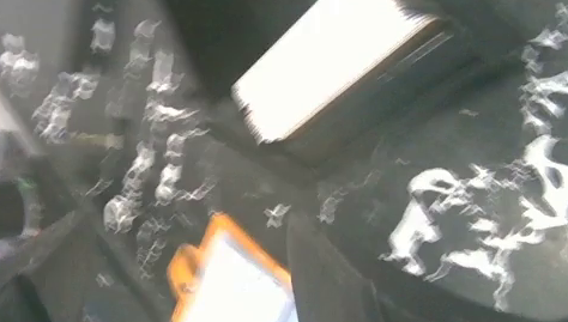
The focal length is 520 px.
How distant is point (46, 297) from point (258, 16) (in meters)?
0.25

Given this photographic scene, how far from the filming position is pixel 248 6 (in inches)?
12.27

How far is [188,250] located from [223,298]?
51 mm

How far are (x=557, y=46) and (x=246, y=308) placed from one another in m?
0.21

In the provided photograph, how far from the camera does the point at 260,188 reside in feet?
1.06

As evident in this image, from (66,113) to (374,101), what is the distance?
329 mm

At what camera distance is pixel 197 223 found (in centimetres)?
36.1

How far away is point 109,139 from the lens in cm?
40.9

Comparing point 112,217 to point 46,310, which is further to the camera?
point 112,217

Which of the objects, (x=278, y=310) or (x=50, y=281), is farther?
(x=278, y=310)

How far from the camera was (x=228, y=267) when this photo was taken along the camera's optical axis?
0.33 metres

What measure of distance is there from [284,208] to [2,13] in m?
0.36

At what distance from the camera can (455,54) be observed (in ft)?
0.72

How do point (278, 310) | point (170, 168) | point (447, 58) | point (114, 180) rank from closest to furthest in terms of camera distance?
1. point (447, 58)
2. point (278, 310)
3. point (170, 168)
4. point (114, 180)

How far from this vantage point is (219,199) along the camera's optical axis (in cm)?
34.6

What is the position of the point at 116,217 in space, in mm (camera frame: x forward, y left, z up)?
(423, 141, -48)

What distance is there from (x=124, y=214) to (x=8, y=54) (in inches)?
10.19

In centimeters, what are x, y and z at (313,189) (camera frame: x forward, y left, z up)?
(29.9, -1.5, -1.6)

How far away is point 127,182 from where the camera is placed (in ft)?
1.34

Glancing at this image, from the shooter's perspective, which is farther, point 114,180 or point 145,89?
point 114,180

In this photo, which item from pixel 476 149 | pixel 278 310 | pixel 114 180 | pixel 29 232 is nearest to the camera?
pixel 476 149

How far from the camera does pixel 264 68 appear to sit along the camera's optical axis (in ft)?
0.79

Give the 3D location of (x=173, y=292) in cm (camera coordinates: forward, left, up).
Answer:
(38.4, 8.4, -9.9)
